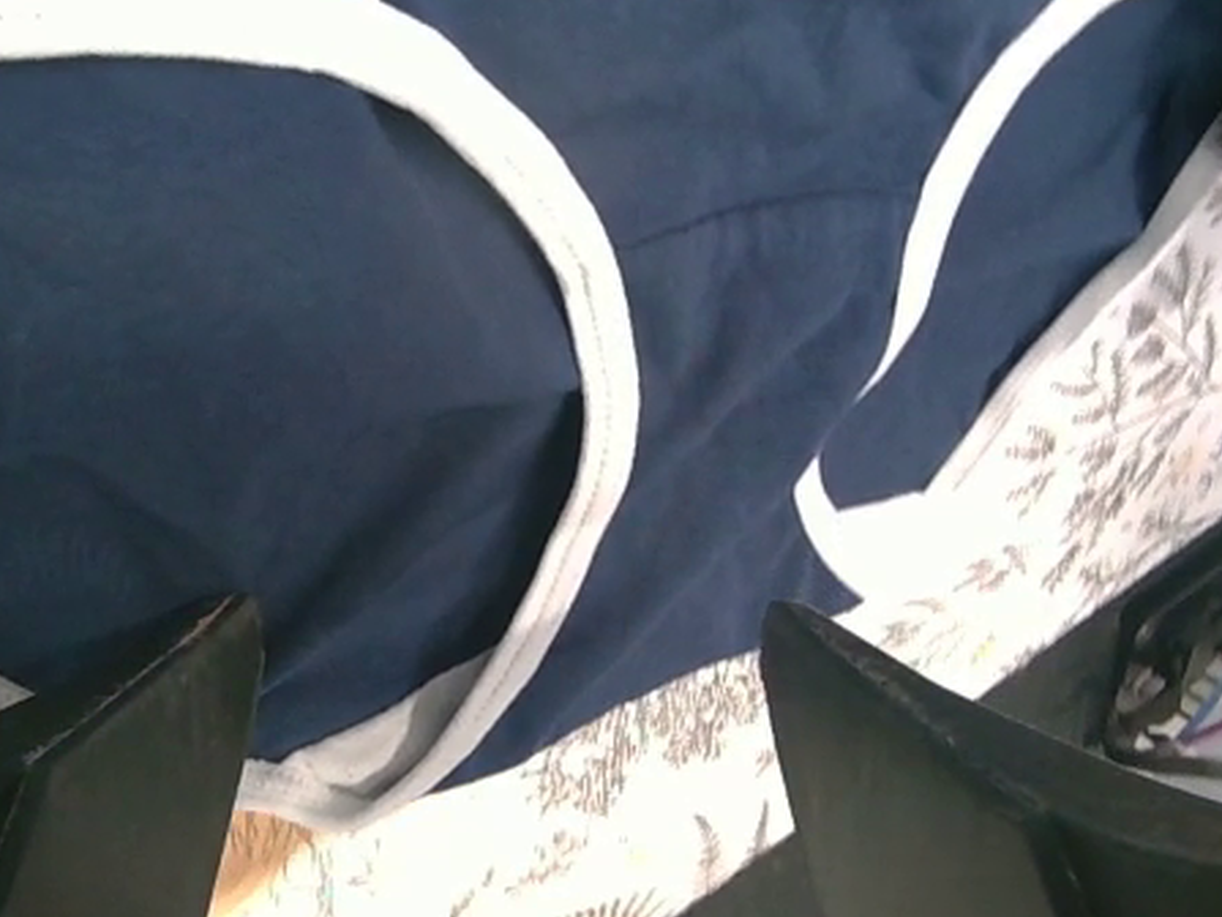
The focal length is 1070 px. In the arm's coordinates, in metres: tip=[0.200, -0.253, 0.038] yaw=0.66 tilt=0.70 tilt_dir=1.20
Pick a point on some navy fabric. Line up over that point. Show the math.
Navy fabric: pixel (61, 353)
Where the gripper would land: (451, 573)
Error right in the picture ≈ -0.047 m
Error up in the picture ≈ 0.048 m
Picture right, in the arm's axes = (cos(yaw), sin(yaw)) = (cos(0.66), sin(0.66)) = (0.790, 0.613)
Picture up, in the arm's axes = (-sin(yaw), cos(yaw)) = (-0.613, 0.790)
Move = error right * picture right + error up * picture up = -0.047 * (0.790, 0.613) + 0.048 * (-0.613, 0.790) = (-0.067, 0.009) m
New position = tip + move = (0.200, -0.253) + (-0.067, 0.009) = (0.133, -0.244) m
Distance to move = sqrt((-0.067)^2 + 0.009^2) = 0.068 m
Lined up to begin with (within 0.02 m)? 0.068 >= 0.02, so no
